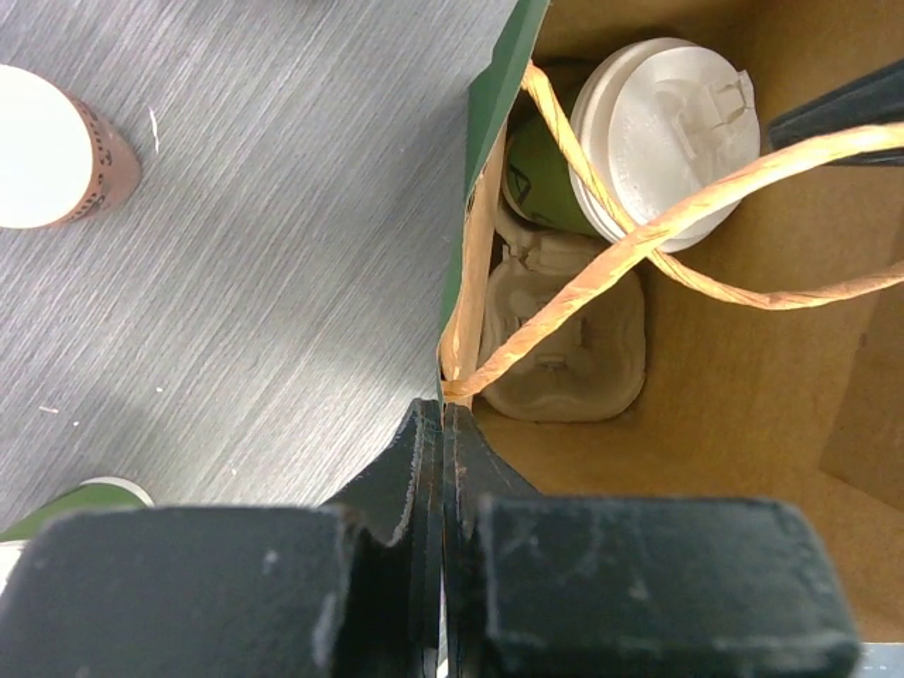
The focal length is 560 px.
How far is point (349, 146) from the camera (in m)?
0.346
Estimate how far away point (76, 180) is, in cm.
24.7
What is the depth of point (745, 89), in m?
0.234
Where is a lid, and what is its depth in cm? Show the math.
Location: (45, 141)
Edge pixels: (46, 81), (46, 223)
Apparent size = 223 - 81 = 142 px
Real size ≈ 6.1 cm
Distance from the camera = focal length × real size / apparent size = 560 × 6.1 / 142 = 24.1 cm
